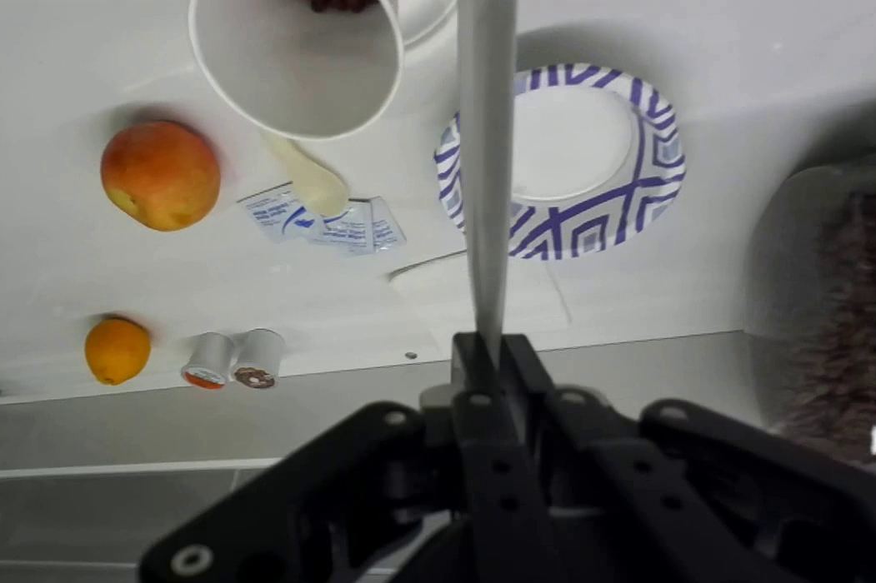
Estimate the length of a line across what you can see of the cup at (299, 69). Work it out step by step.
Actual size ≈ 8.5 cm
Edges: (205, 69), (401, 69)
Apparent size = 401 − 205 = 196 px
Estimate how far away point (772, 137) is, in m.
0.384
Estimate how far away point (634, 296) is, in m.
0.518
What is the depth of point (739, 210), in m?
0.433
